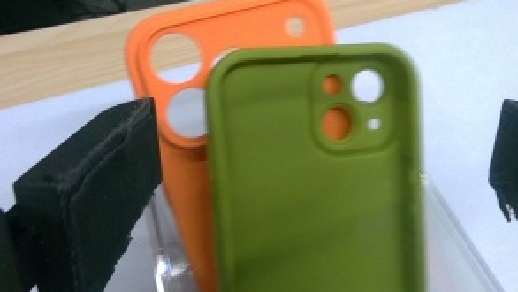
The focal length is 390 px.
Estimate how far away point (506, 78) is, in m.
0.28
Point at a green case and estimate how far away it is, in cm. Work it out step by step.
Location: (315, 170)
Endpoints: (213, 181), (420, 172)
Apparent size = √((420 - 213)² + (181 - 172)²) = 207 px
Real size ≈ 7.4 cm
Depth = focal length × real size / apparent size = 390 × 7.4 / 207 = 13.9 cm
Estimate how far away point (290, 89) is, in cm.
13.2
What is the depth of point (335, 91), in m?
0.14
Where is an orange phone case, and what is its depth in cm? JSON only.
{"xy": [271, 16], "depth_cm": 13.9}
